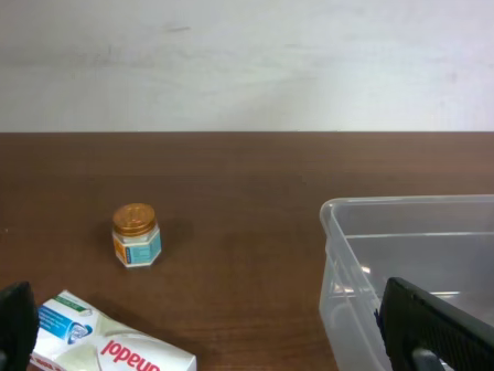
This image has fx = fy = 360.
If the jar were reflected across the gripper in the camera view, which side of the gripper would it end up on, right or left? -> right
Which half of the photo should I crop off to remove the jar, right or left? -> left
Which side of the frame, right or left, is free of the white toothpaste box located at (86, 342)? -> right
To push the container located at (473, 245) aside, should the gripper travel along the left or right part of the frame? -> right
